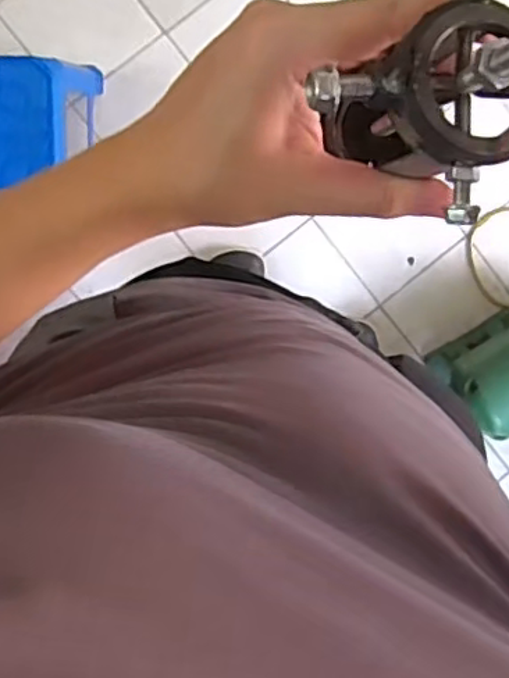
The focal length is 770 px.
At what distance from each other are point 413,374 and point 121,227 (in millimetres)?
416

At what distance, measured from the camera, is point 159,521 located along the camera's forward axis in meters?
0.178

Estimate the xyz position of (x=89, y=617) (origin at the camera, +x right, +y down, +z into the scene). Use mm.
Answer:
(-30, 50, 151)

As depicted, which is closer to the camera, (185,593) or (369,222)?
(185,593)

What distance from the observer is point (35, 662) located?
141 millimetres

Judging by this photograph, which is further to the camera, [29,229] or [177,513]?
[29,229]

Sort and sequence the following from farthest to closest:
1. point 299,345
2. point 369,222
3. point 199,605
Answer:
point 369,222, point 299,345, point 199,605

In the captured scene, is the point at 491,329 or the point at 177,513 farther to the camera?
the point at 491,329

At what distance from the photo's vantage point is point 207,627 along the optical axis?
0.524 feet

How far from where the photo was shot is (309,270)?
1346 mm

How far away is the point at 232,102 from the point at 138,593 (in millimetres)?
168

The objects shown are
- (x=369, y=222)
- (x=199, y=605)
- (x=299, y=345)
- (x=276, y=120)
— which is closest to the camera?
(x=199, y=605)

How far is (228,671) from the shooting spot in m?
0.154

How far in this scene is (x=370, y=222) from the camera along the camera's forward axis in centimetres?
132.6

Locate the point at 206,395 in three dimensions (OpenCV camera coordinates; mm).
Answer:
(-17, 20, 287)

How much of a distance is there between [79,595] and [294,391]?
15.8 cm

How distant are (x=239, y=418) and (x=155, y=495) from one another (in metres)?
0.089

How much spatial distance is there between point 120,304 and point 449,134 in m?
0.293

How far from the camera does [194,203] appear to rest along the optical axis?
281mm

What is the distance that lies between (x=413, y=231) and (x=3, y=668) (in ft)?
4.196

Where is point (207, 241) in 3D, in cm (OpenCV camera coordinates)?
(-7.8, -16.9, 131.7)

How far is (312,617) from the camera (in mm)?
172

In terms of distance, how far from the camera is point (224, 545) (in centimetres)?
17.9
